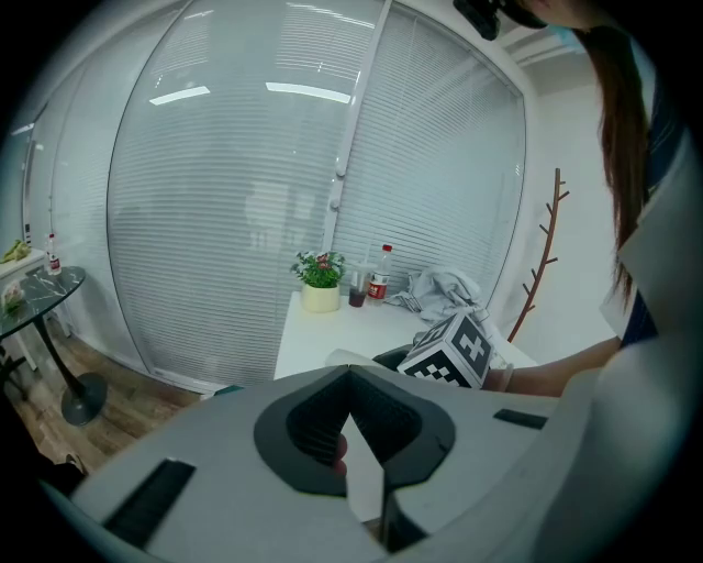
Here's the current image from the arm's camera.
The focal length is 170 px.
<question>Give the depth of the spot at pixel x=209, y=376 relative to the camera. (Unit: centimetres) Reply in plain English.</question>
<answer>Estimated at 66.3 cm.</answer>
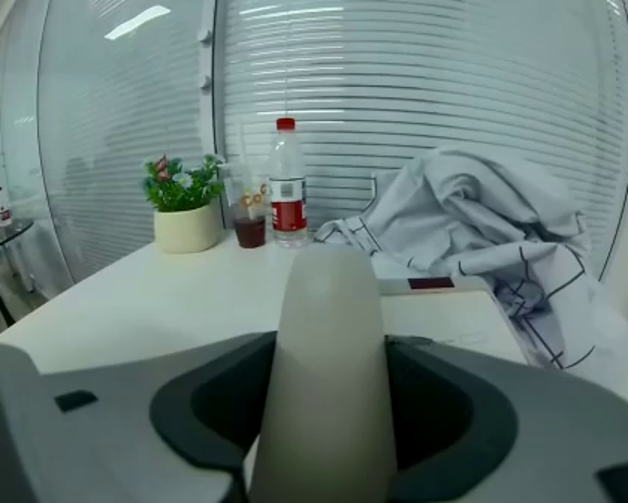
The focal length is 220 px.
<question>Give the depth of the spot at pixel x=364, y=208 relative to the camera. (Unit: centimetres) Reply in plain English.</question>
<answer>Estimated at 44.3 cm.</answer>
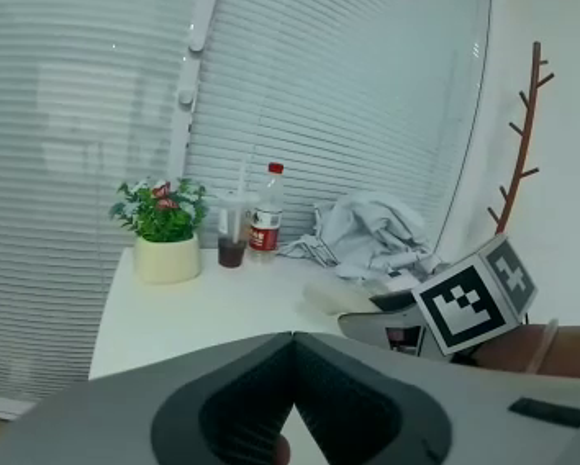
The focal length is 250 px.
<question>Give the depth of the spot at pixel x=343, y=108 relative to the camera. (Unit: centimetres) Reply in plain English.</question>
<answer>Estimated at 59.8 cm.</answer>
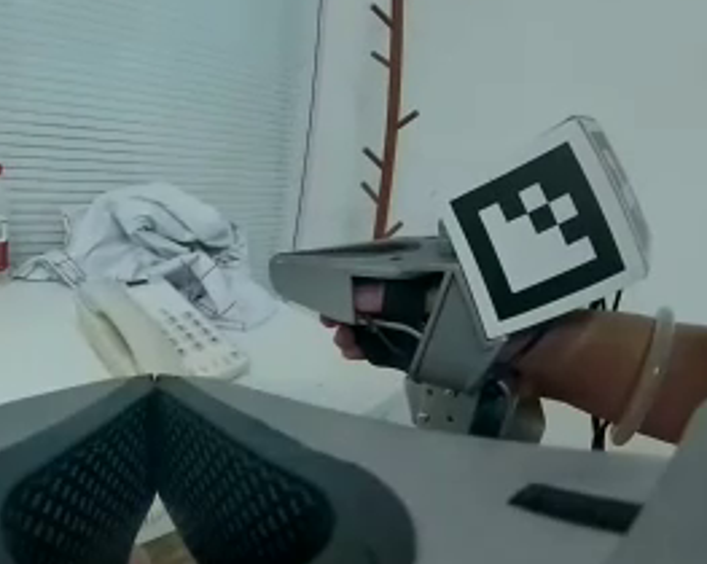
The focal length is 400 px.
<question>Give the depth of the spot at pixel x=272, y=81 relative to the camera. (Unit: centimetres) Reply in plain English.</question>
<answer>Estimated at 101.1 cm.</answer>
